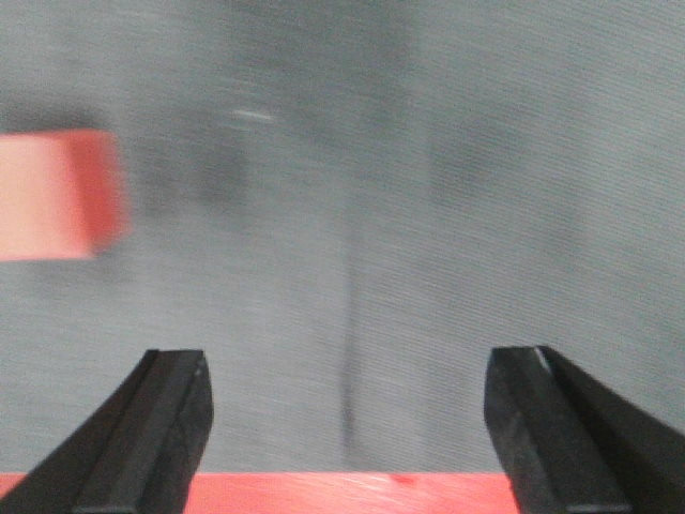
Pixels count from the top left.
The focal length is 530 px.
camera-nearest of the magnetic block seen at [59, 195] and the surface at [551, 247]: The magnetic block seen at [59, 195].
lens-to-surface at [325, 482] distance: 8.4 inches.
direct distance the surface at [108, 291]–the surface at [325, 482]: 4.4 inches.
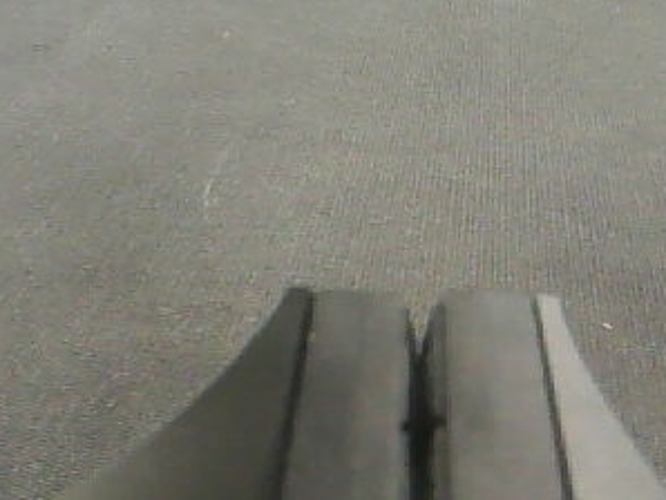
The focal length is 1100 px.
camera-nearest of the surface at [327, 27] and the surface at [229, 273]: The surface at [229, 273].
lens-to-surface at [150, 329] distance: 13.6 inches.
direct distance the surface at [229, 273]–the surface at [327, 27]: 9.8 inches.
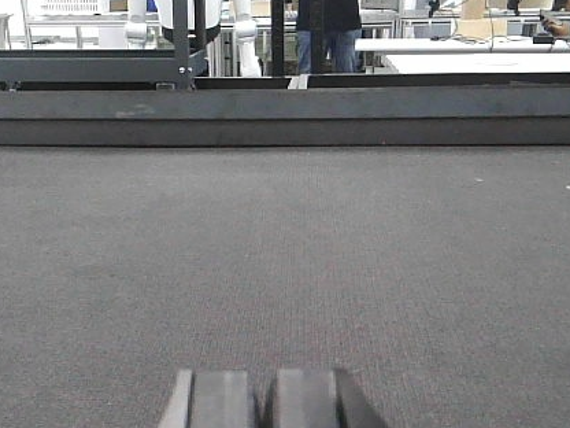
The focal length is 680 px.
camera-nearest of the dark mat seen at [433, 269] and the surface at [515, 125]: The dark mat seen at [433, 269].
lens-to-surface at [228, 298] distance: 20.6 inches.
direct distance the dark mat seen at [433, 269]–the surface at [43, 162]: 23.4 inches.
